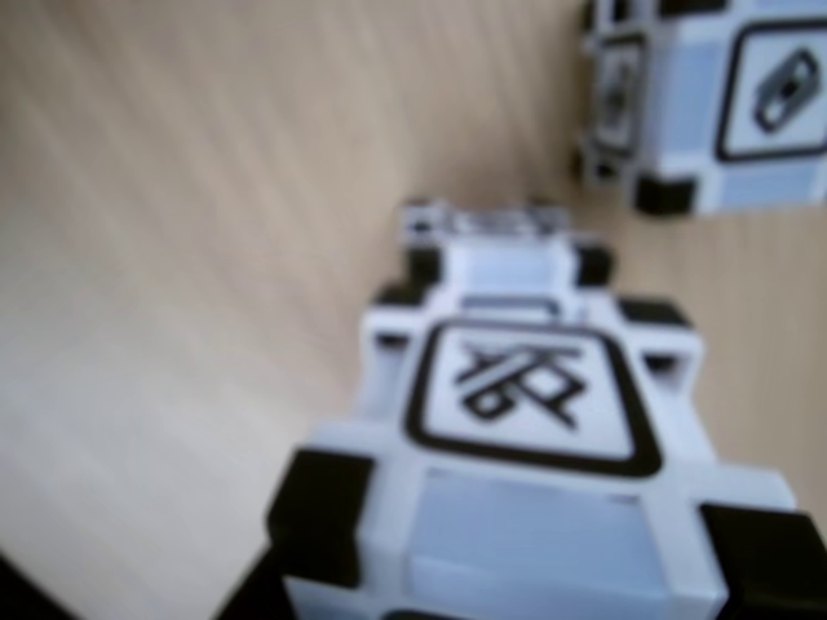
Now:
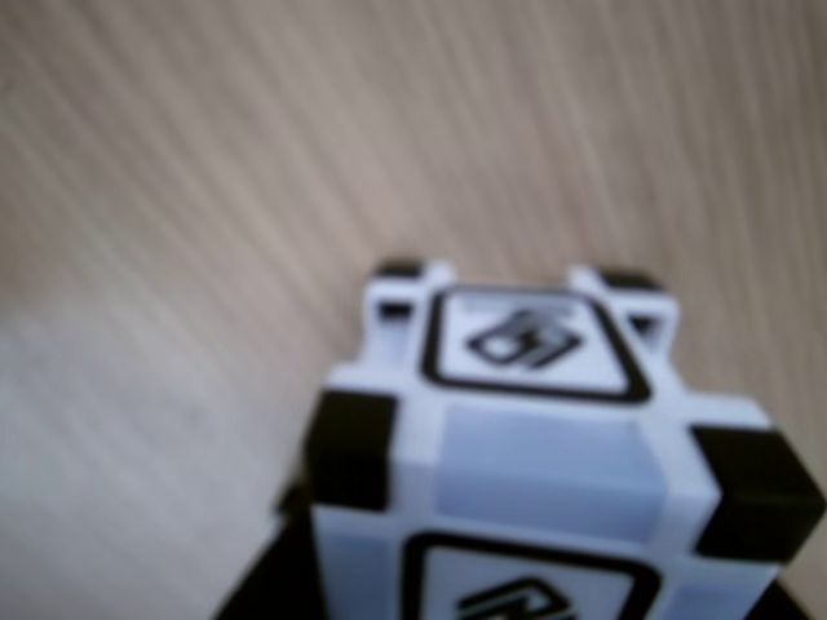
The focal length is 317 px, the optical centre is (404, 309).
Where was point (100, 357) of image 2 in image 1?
[164, 342]
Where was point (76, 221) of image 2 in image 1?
[171, 272]
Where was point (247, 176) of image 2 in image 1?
[261, 264]
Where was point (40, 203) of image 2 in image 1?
[154, 260]
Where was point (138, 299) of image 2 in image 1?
[193, 315]
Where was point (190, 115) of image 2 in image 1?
[238, 234]
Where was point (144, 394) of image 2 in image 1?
[183, 367]
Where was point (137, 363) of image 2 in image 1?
[184, 349]
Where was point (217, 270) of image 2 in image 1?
[238, 307]
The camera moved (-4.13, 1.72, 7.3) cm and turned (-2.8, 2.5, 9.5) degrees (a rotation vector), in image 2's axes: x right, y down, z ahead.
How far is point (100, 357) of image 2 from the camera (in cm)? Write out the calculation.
Same point in image 1: (164, 342)
Lens distortion: small
Corrected for the turn = (164, 342) rotated by (2.8, -2.5, -9.5) degrees = (151, 369)
Disparity in x = 151 - 100 = 51 px
Pixels from centre = 151 - 404 = -253 px
Depth = (focal length * move right - pixels from centre * move ahead) / disparity = (317 * (-4.13) - (-253) * 7.3) / 51 = (-1309.21 - (-1846.9)) / 51 = 537.69 / 51 = 10.5 cm
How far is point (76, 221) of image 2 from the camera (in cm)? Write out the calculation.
Same point in image 1: (171, 272)
Lens distortion: small
Corrected for the turn = (171, 272) rotated by (2.8, -2.5, -9.5) degrees = (144, 296)
Disparity in y = 296 - 221 = 75 px
Pixels from centre = 296 - 309 = -13 px
Depth = (focal length * move down - pixels from centre * move ahead) / disparity = (317 * 1.72 - (-13) * 7.3) / 75 = (545.24 - (-94.9)) / 75 = 640.14 / 75 = 8.5 cm
